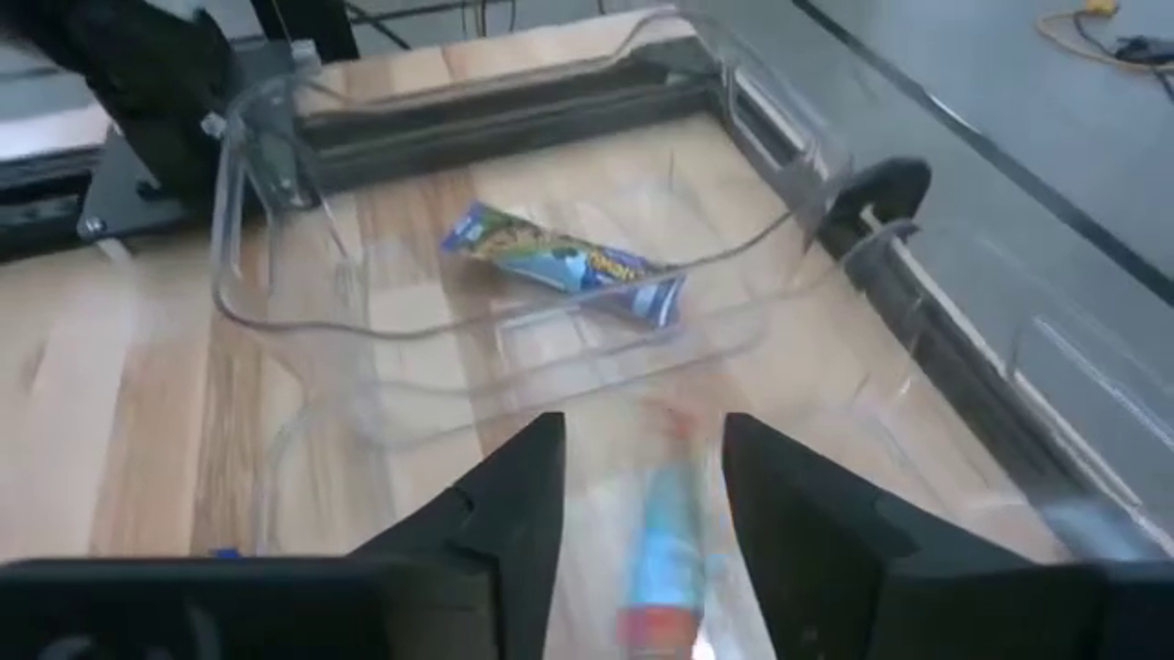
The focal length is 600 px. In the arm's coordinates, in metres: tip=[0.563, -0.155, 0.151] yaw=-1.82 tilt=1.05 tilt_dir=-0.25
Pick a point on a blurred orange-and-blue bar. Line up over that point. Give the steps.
Blurred orange-and-blue bar: pixel (661, 552)
Going straight down, the gripper lands at: (615, 642)
Gap right in the picture ≈ 0.020 m
Gap up in the picture ≈ 0.034 m
Picture right, in the arm's axes = (cos(yaw), sin(yaw)) = (cos(-1.82), sin(-1.82)) = (-0.247, -0.969)
Picture up, in the arm's axes = (-sin(yaw), cos(yaw)) = (0.969, -0.247)
Move = gap right · picture right + gap up · picture up = 0.020 · (-0.247, -0.969) + 0.034 · (0.969, -0.247) = (0.028, -0.028) m
New position = tip + move = (0.563, -0.155) + (0.028, -0.028) = (0.591, -0.183) m
Length of the move = √(0.028² + (-0.028)²) = 0.040 m
Lined up to begin with (within 0.02 m)? 0.040 ≥ 0.02, so no
